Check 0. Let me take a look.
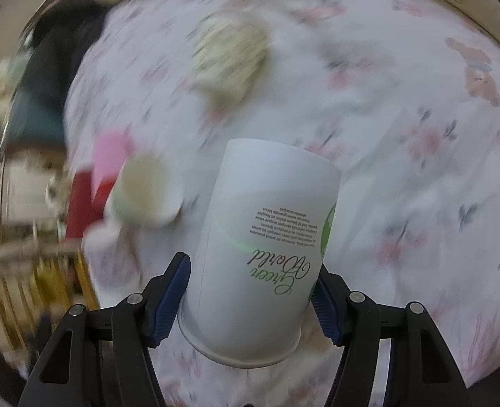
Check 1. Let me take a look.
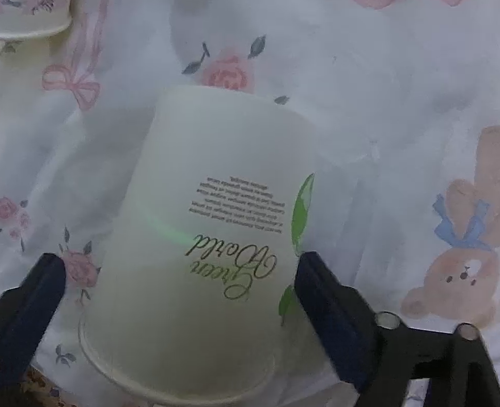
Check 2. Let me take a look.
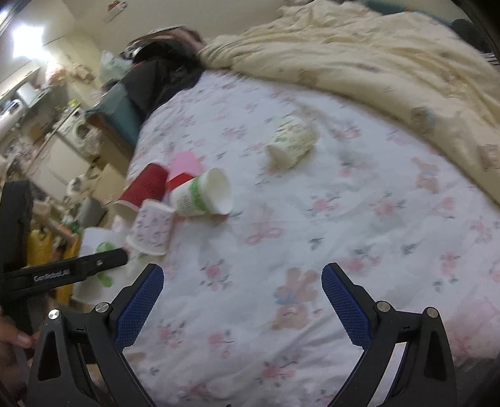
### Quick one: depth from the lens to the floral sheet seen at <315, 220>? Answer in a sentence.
It's about 26.1 cm away.

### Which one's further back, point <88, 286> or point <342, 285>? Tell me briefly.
Point <88, 286>, by depth.

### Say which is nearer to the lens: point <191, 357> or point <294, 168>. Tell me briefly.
Going with point <191, 357>.

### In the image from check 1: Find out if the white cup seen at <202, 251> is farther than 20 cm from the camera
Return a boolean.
false

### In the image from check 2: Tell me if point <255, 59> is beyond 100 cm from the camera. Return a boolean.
false

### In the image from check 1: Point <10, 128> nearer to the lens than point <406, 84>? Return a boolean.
false

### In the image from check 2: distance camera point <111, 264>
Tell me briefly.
15.4 cm.

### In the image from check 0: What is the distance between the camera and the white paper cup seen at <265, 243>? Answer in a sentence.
It's 7.3 cm away.

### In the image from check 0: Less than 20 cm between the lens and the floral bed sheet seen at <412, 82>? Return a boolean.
true

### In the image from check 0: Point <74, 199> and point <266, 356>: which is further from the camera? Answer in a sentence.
Point <74, 199> is further away.

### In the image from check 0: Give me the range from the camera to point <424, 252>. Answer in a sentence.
The camera is 12.0 cm from point <424, 252>.

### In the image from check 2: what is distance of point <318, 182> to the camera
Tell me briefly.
About 29.3 cm.

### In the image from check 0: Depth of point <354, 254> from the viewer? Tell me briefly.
14.8 cm or so.

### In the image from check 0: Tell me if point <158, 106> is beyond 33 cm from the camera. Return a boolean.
false

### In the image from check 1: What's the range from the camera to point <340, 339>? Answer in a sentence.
The depth is 8.5 cm.

